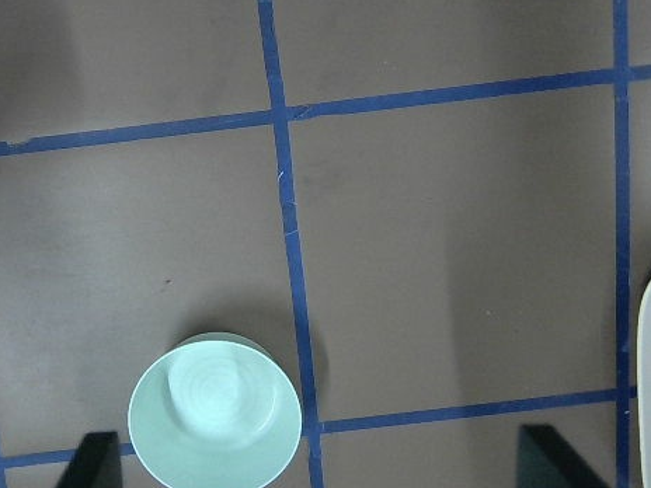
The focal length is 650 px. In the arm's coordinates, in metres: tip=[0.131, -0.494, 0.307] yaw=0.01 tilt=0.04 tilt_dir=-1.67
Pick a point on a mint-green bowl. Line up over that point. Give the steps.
Mint-green bowl: pixel (215, 410)
Spot straight below the gripper: (286, 231)
Error right in the image: about -0.055 m
Error up in the image: about -0.139 m
Image right, in the arm's axes = (cos(yaw), sin(yaw)) = (cos(0.01), sin(0.01)) = (1.000, 0.010)
Image up, in the arm's axes = (-sin(yaw), cos(yaw)) = (-0.010, 1.000)
Move = error right * image right + error up * image up = -0.055 * (1.000, 0.010) + (-0.139) * (-0.010, 1.000) = (-0.054, -0.140) m
Target = tip + move = (0.131, -0.494) + (-0.054, -0.140) = (0.077, -0.634) m
Length of the move = sqrt((-0.054)^2 + (-0.140)^2) = 0.150 m
Lined up before the move (within 0.02 m)? 0.150 >= 0.02, so no
